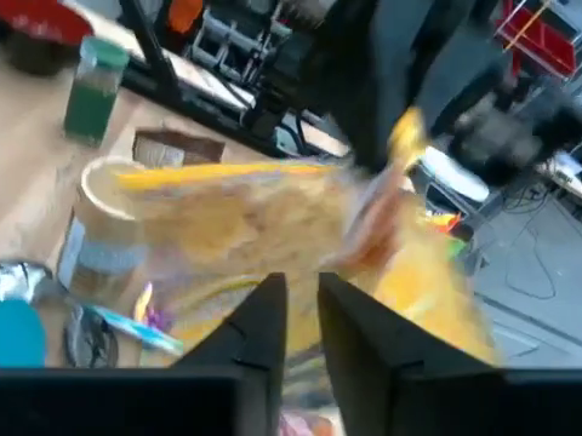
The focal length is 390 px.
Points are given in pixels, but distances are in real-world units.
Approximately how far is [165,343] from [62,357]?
0.074 metres

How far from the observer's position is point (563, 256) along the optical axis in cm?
401.8

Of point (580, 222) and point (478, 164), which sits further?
point (580, 222)

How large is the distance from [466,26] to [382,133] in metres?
0.070

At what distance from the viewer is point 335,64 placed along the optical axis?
17.2cm

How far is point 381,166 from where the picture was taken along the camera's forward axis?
0.134 m

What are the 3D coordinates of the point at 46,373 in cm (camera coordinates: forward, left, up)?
(3.3, 2.2, -1.4)

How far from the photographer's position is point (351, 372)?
0.258 feet

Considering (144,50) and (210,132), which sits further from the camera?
(210,132)

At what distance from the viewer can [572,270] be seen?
3891 mm

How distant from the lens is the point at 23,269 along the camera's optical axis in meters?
0.279

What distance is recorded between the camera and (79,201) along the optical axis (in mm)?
239

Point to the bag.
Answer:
(273,230)

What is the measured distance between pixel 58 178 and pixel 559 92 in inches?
15.70

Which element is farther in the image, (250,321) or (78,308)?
(78,308)

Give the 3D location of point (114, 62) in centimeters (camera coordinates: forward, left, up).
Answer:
(36.8, 17.2, 15.2)

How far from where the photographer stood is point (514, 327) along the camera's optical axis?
259.9cm

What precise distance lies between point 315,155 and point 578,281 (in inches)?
162.41
